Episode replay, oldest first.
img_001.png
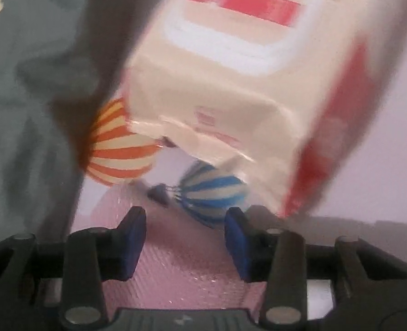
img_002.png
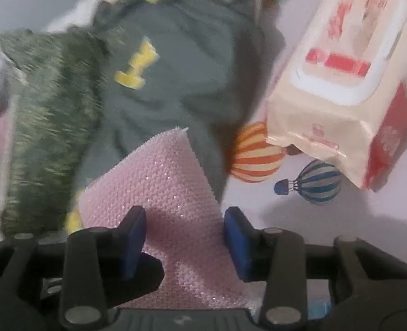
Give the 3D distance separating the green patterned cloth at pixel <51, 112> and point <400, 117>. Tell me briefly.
My estimate is 48.0 centimetres.
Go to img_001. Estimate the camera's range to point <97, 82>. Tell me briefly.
Depth: 20.8 centimetres.
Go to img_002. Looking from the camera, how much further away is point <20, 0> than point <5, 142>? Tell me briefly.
146.2 centimetres behind.
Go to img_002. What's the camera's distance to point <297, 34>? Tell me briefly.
I'd estimate 32.6 centimetres.
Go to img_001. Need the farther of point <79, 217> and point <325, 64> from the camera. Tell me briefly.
It would be point <79, 217>.
